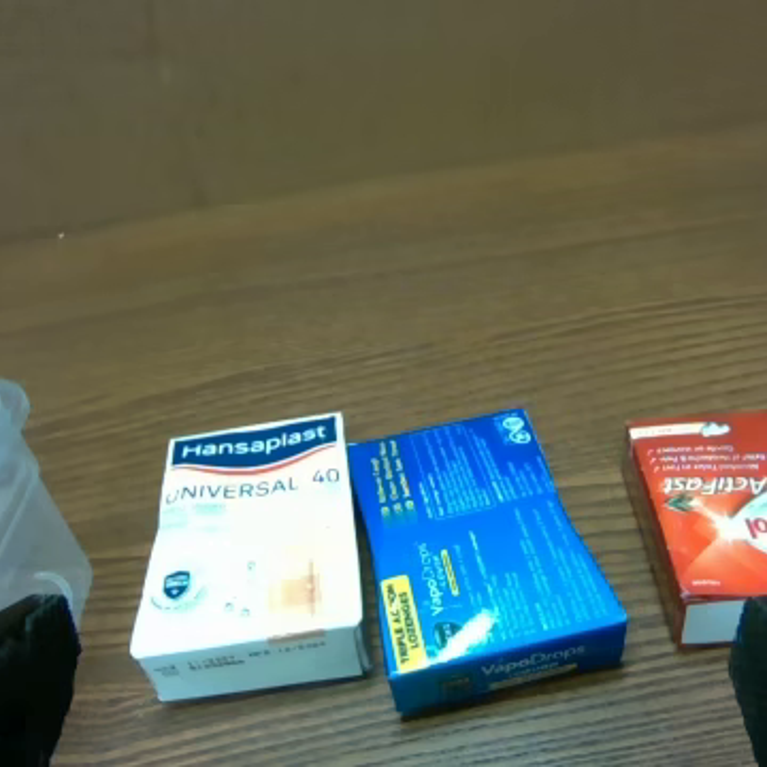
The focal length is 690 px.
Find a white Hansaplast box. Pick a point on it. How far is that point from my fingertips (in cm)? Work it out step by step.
Where the fingertips would meet: pixel (393, 634), depth: about 9.5 cm
White Hansaplast box: pixel (252, 599), depth: about 24.5 cm
Ahead = object depth - fingertip depth = 24.5 - 9.5 = 15.0 cm
Right of the fingertips: about -5.0 cm
Down from the fingertips: about 4.3 cm
Total distance = sqrt(ahead^2 + right^2 + down^2) = sqrt(15.0^2 + (-5.0)^2 + 4.3^2) = 16.4 cm
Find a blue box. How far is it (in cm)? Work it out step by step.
Location: (497, 604)
Edge pixels: (377, 580), (579, 535)
Size in pixels = sqrt((579 - 377)^2 + (580 - 535)^2) = 207 px
Physical size: about 7.5 cm
Distance = focal length * physical size / size in pixels = 690 * 7.5 / 207 = 25.0 cm
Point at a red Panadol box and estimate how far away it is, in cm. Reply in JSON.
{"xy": [748, 518], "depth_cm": 24.9}
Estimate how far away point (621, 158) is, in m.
0.570
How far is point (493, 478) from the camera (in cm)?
27.9
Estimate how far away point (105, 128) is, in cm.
55.1
